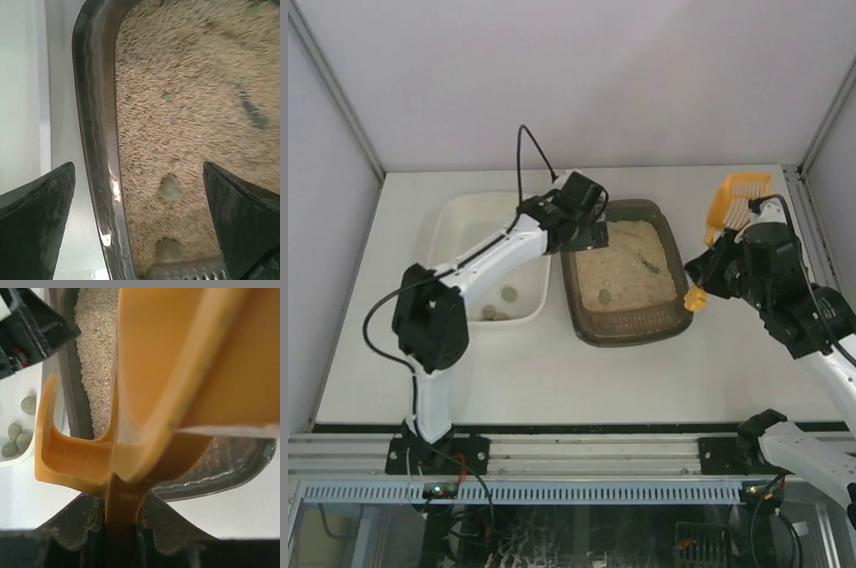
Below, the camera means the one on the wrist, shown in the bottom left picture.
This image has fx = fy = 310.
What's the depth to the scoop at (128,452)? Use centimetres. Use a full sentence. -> The camera sees the scoop at (128,452) at a depth of 8.5 cm.
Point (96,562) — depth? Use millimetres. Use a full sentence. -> Point (96,562) has a depth from the camera of 83 mm.
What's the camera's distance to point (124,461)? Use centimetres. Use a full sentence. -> From the viewpoint of this photo, point (124,461) is 8.6 cm away.
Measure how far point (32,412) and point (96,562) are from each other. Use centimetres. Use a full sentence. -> Measured point to point, point (32,412) and point (96,562) are 50.2 cm apart.
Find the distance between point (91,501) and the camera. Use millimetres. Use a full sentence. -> Point (91,501) sits 107 mm from the camera.
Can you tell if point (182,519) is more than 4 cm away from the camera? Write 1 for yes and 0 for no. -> 1
